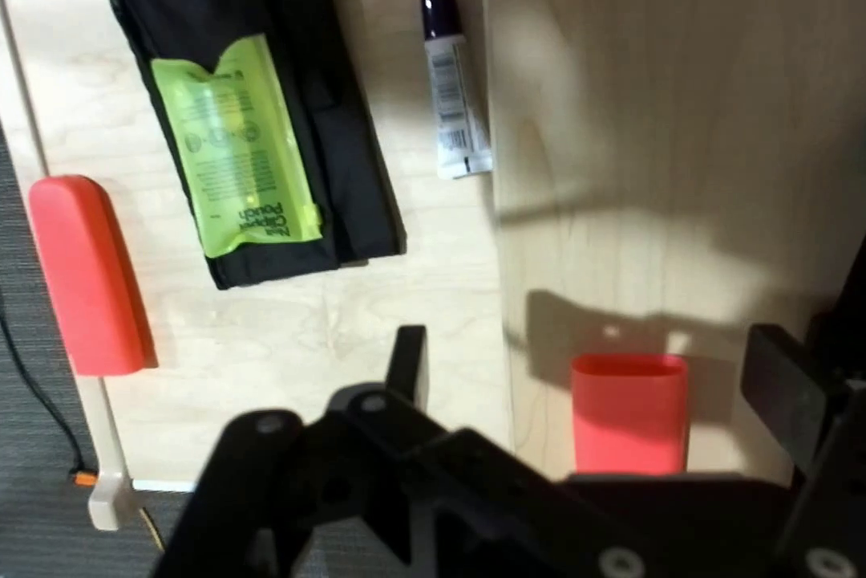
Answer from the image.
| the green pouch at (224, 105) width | 5.6 cm |
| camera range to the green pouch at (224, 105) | 27.6 cm |
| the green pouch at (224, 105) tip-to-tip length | 8.2 cm |
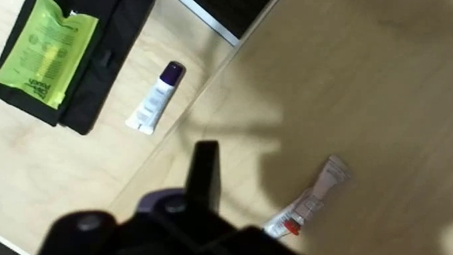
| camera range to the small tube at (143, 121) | 50.3 cm |
